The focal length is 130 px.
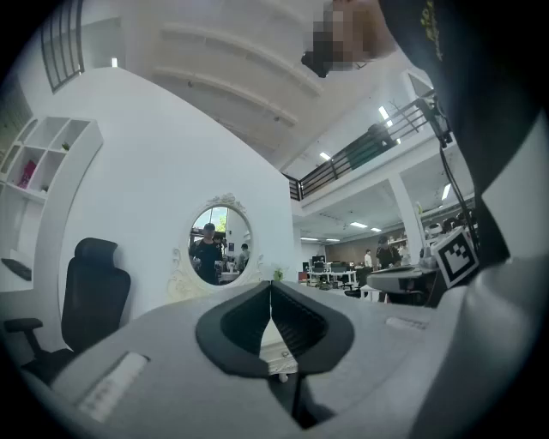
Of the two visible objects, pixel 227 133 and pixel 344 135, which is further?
pixel 344 135

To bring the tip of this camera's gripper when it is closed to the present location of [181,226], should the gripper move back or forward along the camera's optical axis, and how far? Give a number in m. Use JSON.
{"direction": "forward", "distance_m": 0.539}

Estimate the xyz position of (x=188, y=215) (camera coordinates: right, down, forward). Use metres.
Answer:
(-0.512, -0.022, 0.687)

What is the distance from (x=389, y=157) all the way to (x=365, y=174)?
685mm

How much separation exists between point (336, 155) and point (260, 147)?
9.733ft

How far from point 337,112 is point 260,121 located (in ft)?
8.589

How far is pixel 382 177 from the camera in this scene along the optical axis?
2406 millimetres

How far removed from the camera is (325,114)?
3339 millimetres

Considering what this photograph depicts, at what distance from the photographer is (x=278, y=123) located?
4041 mm

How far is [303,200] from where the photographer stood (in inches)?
164.81

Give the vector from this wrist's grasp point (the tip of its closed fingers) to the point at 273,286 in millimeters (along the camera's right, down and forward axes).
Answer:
(-9, 2, -10)

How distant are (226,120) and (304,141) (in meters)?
2.854

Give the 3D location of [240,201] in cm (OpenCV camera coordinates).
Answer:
(-24.9, -13.5, 92.7)

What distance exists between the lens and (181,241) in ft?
2.059

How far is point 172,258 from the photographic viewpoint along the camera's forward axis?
22.72 inches

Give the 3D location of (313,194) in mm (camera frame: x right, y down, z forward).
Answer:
(1204, -781, 3872)

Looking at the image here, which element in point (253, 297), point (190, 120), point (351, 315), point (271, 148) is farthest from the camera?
point (271, 148)

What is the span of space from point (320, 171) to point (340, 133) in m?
1.518

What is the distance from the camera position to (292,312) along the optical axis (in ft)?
0.252

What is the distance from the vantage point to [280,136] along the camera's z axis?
14.722ft

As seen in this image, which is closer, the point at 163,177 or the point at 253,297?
the point at 253,297

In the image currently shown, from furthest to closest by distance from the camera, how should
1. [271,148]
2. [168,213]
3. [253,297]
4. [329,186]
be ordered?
[271,148] > [329,186] > [168,213] > [253,297]

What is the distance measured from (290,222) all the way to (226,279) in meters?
0.709

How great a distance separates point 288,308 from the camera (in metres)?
0.082

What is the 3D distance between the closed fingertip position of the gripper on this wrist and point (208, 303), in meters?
0.065

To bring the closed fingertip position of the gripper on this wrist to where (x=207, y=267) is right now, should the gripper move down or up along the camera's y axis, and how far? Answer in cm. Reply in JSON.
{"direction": "down", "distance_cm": 22.7}

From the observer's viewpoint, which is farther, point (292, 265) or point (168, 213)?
point (292, 265)
